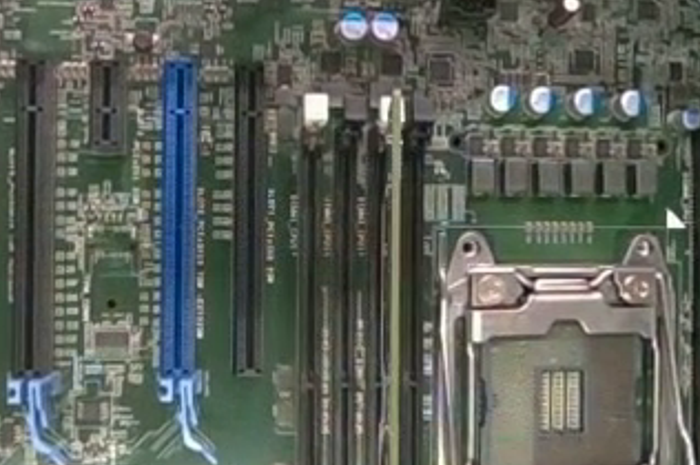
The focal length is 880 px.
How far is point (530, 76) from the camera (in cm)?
27.4
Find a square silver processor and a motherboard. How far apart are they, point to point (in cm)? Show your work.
Square silver processor: pixel (561, 426), depth ≈ 27.0 cm
Motherboard: pixel (198, 244), depth ≈ 25.9 cm
Offset across the image ≈ 12.4 cm
Depth offset = 27.0 - 25.9 = 1.1 cm
Straight-line distance = √(offset across the image² + depth offset²) = √(12.4² + 1.1²) = 12.4 cm
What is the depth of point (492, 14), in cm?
26.5
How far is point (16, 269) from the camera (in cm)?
25.0
